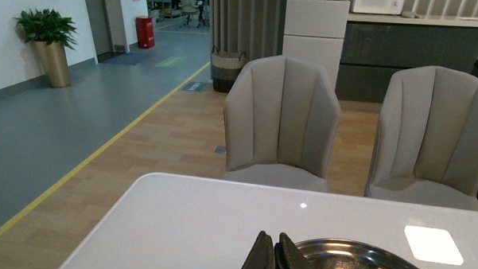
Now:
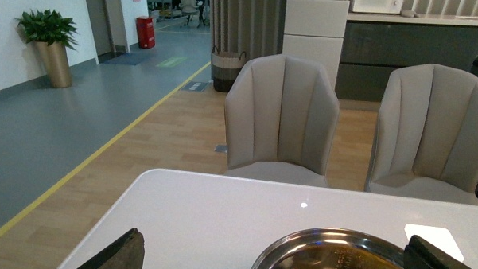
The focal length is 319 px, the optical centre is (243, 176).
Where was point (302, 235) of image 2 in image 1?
[304, 245]
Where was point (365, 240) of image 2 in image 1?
[370, 252]
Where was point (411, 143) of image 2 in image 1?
[412, 146]
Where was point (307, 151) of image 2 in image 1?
[307, 153]
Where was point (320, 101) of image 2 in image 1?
[321, 103]
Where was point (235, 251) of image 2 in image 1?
[234, 259]
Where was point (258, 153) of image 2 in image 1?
[257, 156]
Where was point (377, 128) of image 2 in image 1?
[378, 131]
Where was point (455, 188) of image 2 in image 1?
[456, 191]
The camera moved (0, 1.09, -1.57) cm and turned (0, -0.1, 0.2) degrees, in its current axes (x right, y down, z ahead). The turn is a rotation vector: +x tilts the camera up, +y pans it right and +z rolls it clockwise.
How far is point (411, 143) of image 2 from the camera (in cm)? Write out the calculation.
In image 1: (412, 146)
Lens distortion: small
Without the rotation = (412, 146) rotated by (0, 0.1, -0.2) degrees = (413, 145)
Shift in x = 413 − 411 = 2 px, too small to triangulate
Estimated depth ≈ 134.7 cm
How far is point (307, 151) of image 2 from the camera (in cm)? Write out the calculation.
In image 1: (307, 153)
Lens distortion: small
Without the rotation = (307, 153) rotated by (0, 0.1, -0.2) degrees = (307, 153)
Shift in y = 153 − 151 = 2 px, too small to triangulate
Estimated depth ≈ 142.7 cm
